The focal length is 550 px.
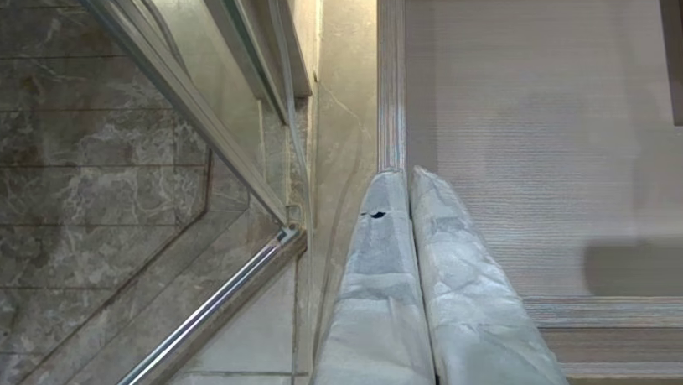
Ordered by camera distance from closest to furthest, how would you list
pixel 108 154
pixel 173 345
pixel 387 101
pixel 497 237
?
pixel 387 101, pixel 497 237, pixel 173 345, pixel 108 154

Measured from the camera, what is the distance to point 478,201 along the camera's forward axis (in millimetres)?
439

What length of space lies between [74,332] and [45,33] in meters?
0.413

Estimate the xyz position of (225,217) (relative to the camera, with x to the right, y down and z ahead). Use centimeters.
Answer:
(-14.5, 3.1, 68.2)

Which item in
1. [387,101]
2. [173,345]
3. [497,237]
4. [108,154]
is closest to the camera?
[387,101]

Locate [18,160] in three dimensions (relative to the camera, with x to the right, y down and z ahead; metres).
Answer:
(-0.421, -0.041, 0.719)

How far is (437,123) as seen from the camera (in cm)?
45.7

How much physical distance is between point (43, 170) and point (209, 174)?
0.714ft

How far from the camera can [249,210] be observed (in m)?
0.672

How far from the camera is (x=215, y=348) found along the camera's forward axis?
0.660m

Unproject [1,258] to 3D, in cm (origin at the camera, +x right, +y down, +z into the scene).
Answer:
(-42.4, 8.3, 68.4)

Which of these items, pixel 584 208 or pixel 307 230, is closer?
pixel 584 208

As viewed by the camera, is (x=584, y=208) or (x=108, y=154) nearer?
(x=584, y=208)

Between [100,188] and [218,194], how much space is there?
15.2 cm

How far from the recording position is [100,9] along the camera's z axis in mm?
232

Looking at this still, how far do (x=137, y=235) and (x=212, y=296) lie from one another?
0.129 metres

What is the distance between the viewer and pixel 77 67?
2.465 ft

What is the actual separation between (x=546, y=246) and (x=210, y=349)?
426 mm

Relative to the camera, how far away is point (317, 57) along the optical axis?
75.4 centimetres

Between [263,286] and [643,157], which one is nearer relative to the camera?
[643,157]

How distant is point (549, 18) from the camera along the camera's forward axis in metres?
0.473

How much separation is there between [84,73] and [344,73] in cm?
35.3

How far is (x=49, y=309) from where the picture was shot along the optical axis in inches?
26.12
